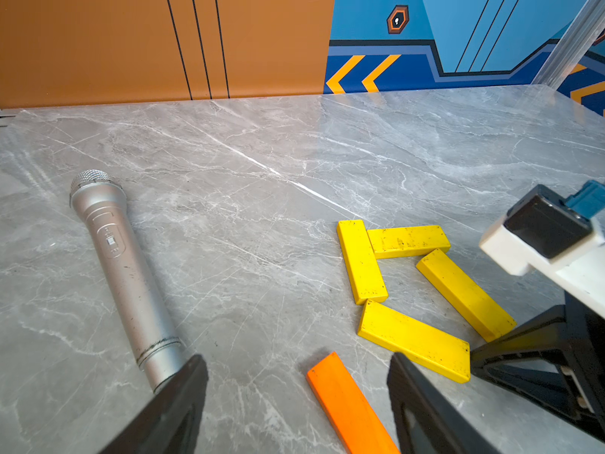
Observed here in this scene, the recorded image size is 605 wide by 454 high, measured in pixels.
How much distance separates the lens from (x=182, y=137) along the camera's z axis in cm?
39.5

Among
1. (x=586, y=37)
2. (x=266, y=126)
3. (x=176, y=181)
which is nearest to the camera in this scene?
(x=176, y=181)

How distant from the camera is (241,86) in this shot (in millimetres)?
511

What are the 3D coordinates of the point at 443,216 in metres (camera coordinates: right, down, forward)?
(0.183, -0.013, 0.333)

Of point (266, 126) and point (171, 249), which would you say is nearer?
point (171, 249)

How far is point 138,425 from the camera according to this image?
0.205 ft

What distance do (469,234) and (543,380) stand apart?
0.524 ft

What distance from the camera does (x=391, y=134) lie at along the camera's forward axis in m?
0.446

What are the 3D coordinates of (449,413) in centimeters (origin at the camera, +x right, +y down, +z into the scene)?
(3.8, 4.6, 6.8)

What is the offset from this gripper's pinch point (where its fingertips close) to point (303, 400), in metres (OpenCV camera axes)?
(0.002, 0.080, 0.107)

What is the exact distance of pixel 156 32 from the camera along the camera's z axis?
0.417 meters

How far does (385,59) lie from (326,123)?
0.231 m

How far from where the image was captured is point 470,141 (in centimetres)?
44.8

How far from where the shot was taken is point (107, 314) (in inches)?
9.04

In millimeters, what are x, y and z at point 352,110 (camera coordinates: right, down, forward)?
(95, -211, 487)

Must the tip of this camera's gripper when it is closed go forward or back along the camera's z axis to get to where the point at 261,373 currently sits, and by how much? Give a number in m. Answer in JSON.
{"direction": "forward", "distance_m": 0.116}

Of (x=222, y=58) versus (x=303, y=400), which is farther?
(x=222, y=58)

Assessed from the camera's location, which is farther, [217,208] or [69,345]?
[217,208]

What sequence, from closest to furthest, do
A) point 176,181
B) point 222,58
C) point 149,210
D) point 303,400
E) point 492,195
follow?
point 303,400 → point 149,210 → point 176,181 → point 492,195 → point 222,58

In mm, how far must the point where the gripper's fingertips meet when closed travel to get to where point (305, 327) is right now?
145

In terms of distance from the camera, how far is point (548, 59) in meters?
0.641

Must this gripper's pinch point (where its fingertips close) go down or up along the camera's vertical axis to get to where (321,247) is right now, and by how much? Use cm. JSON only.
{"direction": "up", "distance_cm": 2.7}

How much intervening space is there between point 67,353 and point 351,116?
485 mm

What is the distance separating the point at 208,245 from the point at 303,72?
409 millimetres

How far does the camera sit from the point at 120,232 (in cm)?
24.1

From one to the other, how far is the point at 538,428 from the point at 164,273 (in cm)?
34.4

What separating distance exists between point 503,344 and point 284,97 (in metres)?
0.481
